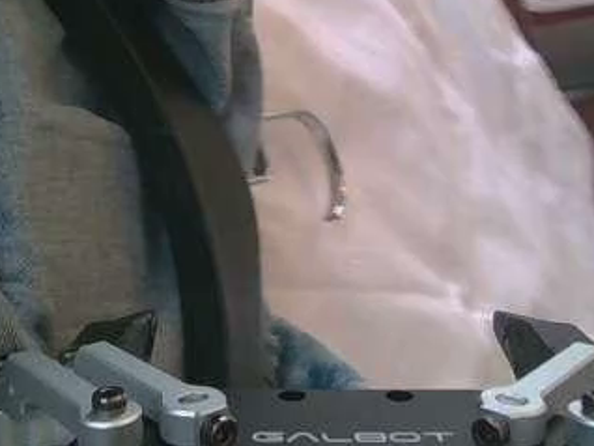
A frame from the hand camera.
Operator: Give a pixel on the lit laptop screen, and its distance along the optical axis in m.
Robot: Not in view
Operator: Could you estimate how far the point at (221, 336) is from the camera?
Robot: About 0.256 metres
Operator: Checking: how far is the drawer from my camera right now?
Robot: Drawer not visible
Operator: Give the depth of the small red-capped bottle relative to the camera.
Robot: Can't see any small red-capped bottle
